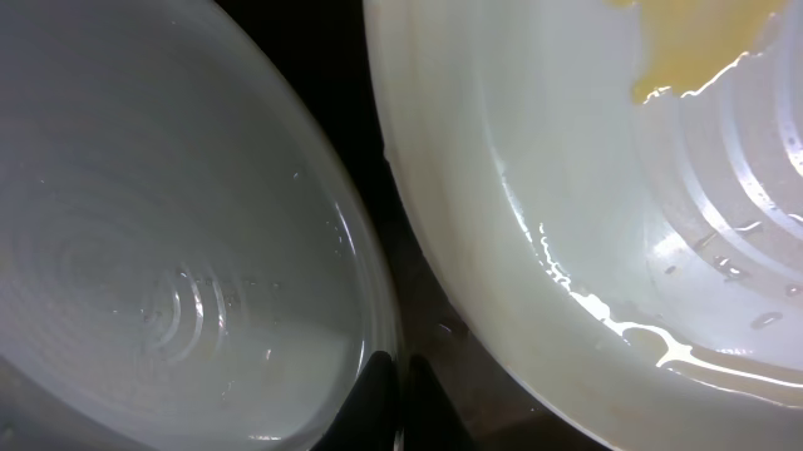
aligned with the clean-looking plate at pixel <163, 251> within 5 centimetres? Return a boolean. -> False
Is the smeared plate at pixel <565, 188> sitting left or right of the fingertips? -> Right.
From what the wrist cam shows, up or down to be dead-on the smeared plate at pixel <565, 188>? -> Up.
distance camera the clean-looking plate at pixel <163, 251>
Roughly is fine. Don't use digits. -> Eleven centimetres.
